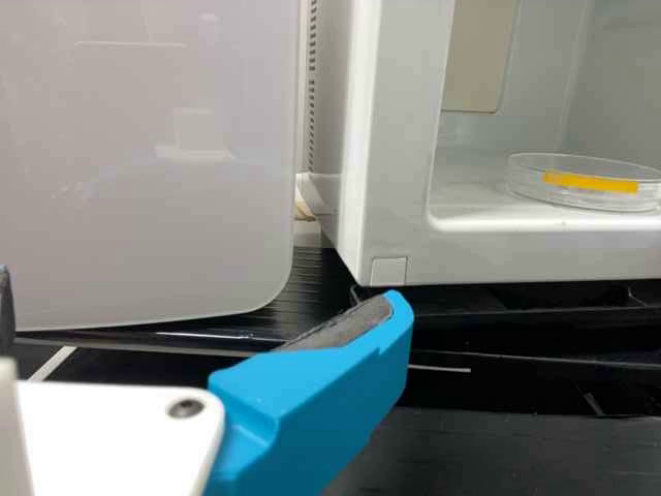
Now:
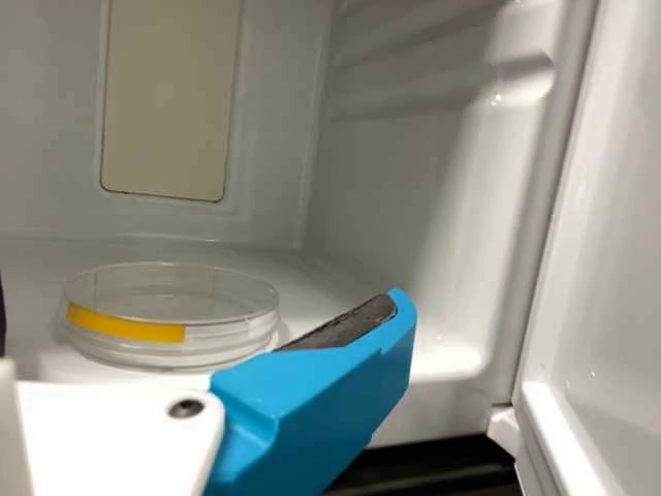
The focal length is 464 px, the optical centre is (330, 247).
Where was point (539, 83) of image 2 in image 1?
out of view
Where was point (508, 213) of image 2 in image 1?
out of view
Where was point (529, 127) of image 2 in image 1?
out of view
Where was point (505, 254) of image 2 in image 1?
out of view
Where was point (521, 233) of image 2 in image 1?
out of view
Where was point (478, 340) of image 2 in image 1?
out of view
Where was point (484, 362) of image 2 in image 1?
out of view
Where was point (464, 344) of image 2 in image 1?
out of view
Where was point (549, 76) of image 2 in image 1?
out of view
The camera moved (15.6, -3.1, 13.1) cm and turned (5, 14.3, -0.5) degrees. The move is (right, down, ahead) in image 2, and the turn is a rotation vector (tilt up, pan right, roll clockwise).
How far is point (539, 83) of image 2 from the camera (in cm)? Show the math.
In image 1: out of view, so can't triangulate
Depth by eye ≈ 16.0 cm
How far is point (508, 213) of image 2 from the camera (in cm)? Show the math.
In image 1: out of view, so can't triangulate
Depth by eye ≈ 16.9 cm
